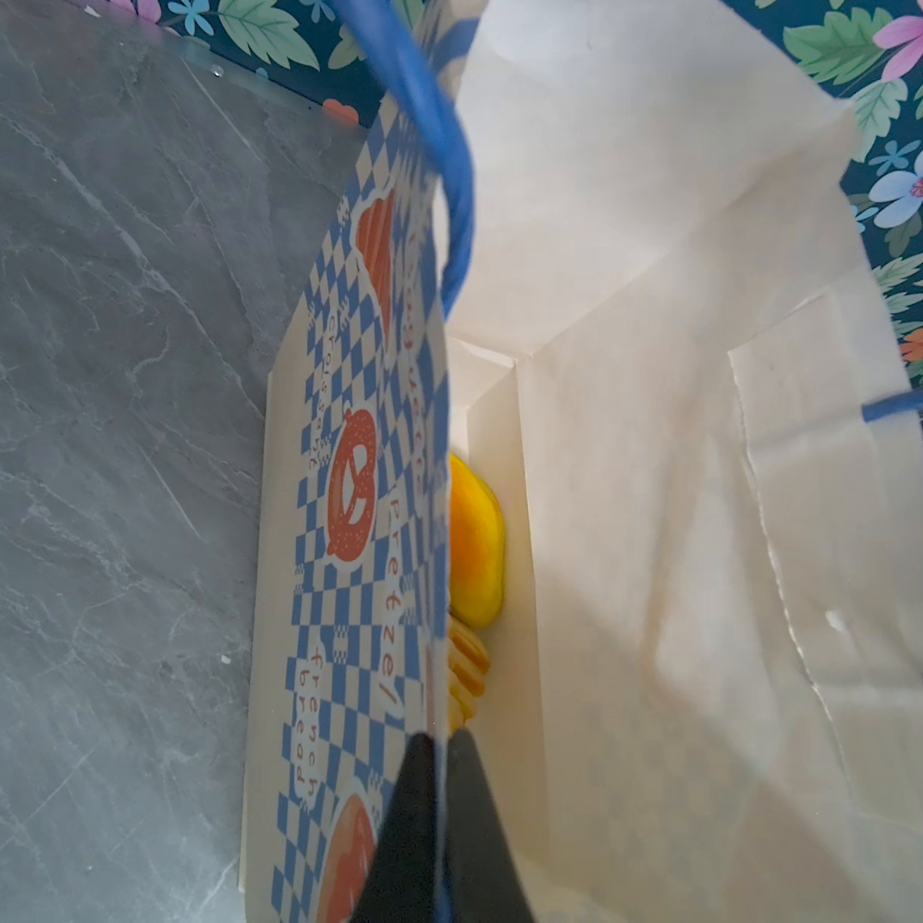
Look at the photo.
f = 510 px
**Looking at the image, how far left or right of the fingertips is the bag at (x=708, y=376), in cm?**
11.6 cm to the right

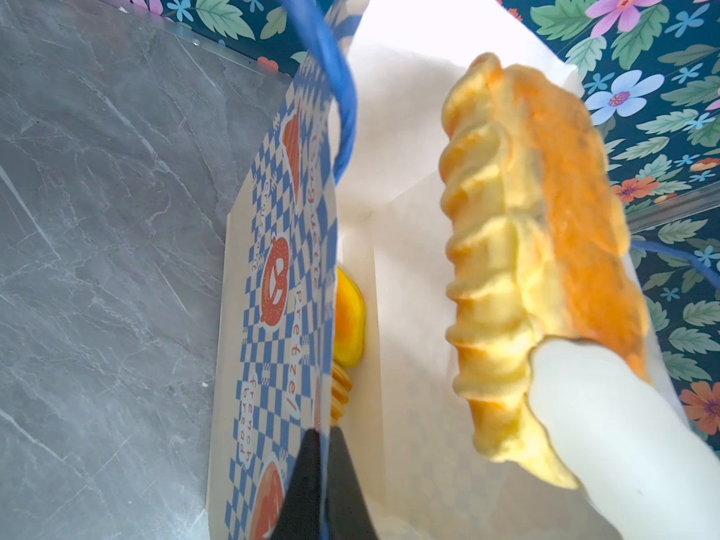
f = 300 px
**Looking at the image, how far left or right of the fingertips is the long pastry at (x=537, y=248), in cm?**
6.4 cm to the right

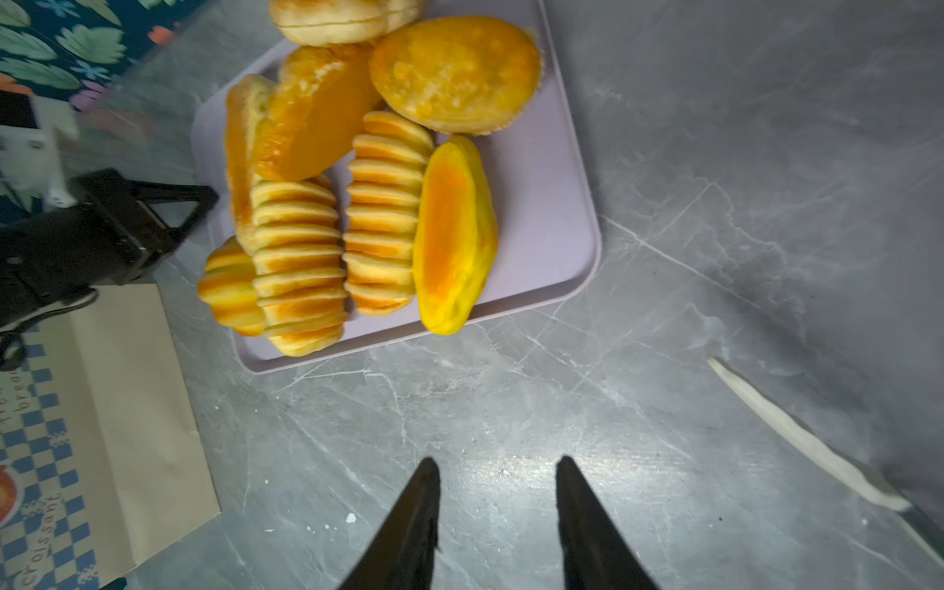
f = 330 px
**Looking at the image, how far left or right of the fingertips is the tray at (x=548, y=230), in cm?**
4.1 cm to the right

